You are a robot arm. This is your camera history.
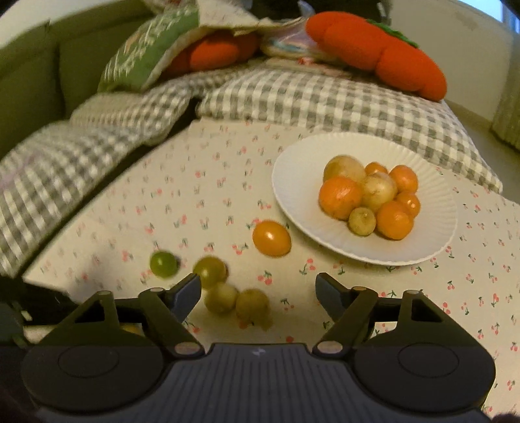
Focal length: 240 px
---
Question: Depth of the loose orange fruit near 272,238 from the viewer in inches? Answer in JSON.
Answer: {"result_in": 8.5}

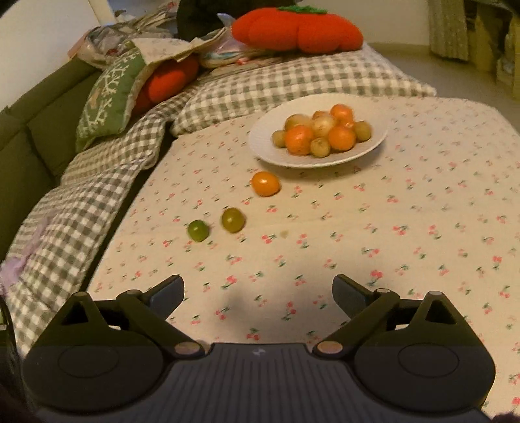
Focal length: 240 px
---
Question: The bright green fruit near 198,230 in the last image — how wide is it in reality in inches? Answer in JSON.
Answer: {"result_in": 1.1}

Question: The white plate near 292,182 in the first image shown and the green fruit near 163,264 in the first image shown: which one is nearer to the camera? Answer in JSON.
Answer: {"result": "green fruit"}

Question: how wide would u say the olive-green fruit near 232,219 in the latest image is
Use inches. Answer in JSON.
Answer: {"result_in": 1.2}

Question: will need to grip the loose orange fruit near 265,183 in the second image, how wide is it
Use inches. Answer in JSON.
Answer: {"result_in": 1.4}

